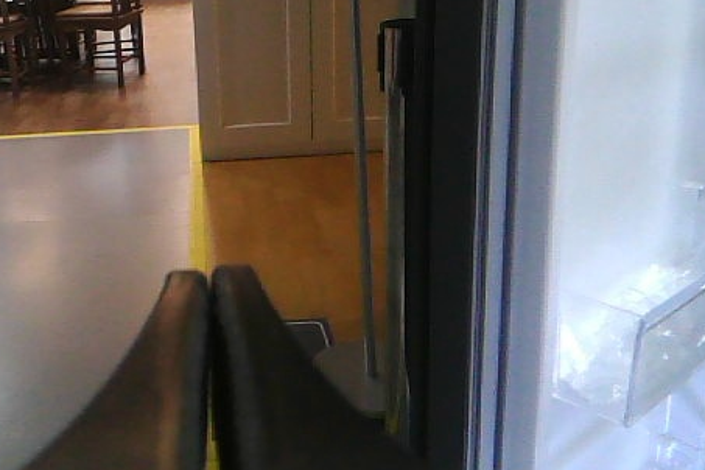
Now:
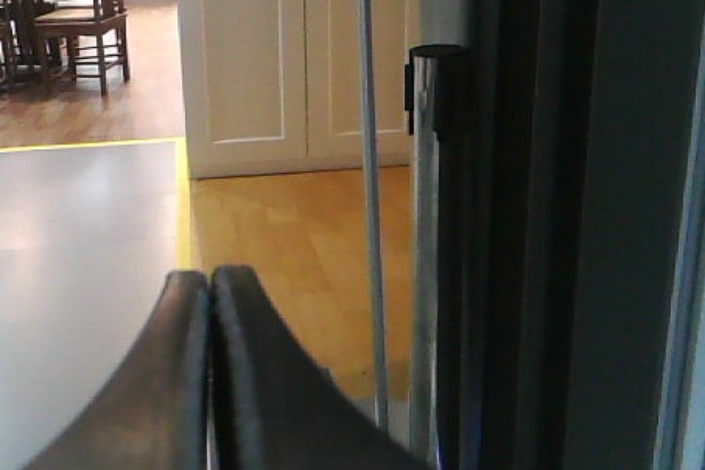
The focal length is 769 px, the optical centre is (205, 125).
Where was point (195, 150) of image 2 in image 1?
[207, 134]
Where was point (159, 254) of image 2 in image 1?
[174, 227]
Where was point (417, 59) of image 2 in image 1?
[387, 30]
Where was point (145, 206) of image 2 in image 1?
[161, 185]
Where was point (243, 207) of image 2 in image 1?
[252, 186]
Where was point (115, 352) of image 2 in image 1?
[136, 306]
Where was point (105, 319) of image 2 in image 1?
[125, 280]
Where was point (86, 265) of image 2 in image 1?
[107, 235]
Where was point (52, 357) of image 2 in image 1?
[79, 310]
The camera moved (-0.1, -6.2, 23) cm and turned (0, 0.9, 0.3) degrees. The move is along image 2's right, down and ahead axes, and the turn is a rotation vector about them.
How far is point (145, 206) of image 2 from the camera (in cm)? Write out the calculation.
Match in image 1: (161, 185)
Lens distortion: small
With the camera's turn undone = (161, 185) rotated by (0, -0.9, -0.3) degrees = (149, 185)
Parallax in y = 185 - 206 = -21 px
Pixels from centre = 185 - 125 = 60 px
Depth = (focal length * move down - pixels from centre * move ahead) / parallax = (769 * (-6.2) - 60 * 23) / (-21) = (-4767.8 - 1380) / (-21) = -6147.8 / (-21) = 292.8 cm
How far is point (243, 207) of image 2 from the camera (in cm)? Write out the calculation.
Match in image 1: (252, 186)
Lens distortion: small
With the camera's turn undone = (252, 186) rotated by (0, -0.9, -0.3) degrees = (240, 186)
Parallax in y = 186 - 207 = -21 px
Pixels from centre = 186 - 125 = 61 px
Depth = (focal length * move down - pixels from centre * move ahead) / parallax = (769 * (-6.2) - 61 * 23) / (-21) = (-4767.8 - 1403) / (-21) = -6170.8 / (-21) = 293.8 cm
